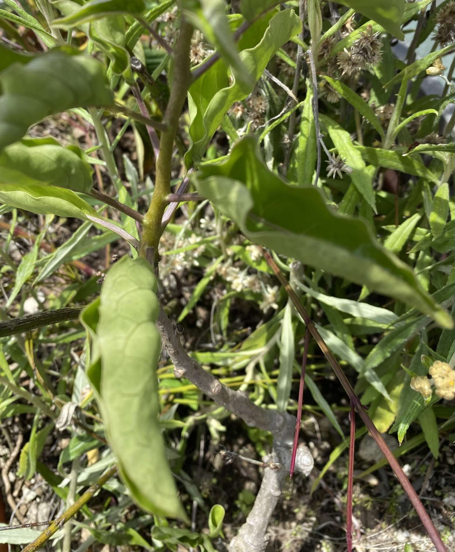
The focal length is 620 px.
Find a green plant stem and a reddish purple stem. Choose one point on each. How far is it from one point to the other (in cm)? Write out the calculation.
Green plant stem: at (167, 141), depth ≈ 23.1 cm
Reddish purple stem: at (299, 403), depth ≈ 31.9 cm
Offset in the image plane ≈ 13.0 cm
Depth offset = 31.9 - 23.1 = 8.8 cm
Distance = sqrt(offset in the image plane^2 + depth offset^2) = sqrt(13.0^2 + 8.8^2) = 15.7 cm
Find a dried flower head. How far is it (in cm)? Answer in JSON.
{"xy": [367, 48], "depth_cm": 32.0}
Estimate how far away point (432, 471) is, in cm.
42.1
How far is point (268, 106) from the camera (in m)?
0.37
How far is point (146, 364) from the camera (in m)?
0.19
